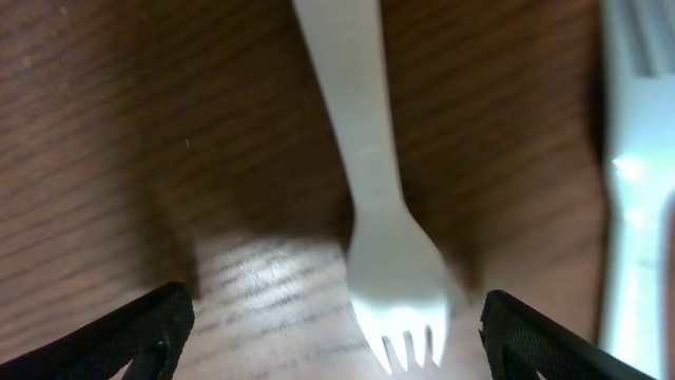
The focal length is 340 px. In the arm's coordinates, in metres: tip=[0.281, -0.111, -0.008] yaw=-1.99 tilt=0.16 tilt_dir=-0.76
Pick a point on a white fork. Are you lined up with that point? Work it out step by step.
White fork: at (385, 253)
Going straight down, the gripper lands at: (332, 302)
Error right in the image ≈ 0.014 m
Error up in the image ≈ 0.017 m
Image right, in the arm's axes = (cos(yaw), sin(yaw)) = (cos(-1.99), sin(-1.99)) = (-0.407, -0.913)
Image up, in the arm's axes = (-sin(yaw), cos(yaw)) = (0.913, -0.407)
Move = error right × image right + error up × image up = 0.014 × (-0.407, -0.913) + 0.017 × (0.913, -0.407) = (0.010, -0.020) m
Target = tip + move = (0.281, -0.111) + (0.010, -0.020) = (0.291, -0.131) m
Length of the move = √(0.010² + (-0.020)²) = 0.022 m
Lined up (within 0.02 m)? 0.022 ≥ 0.02, so no
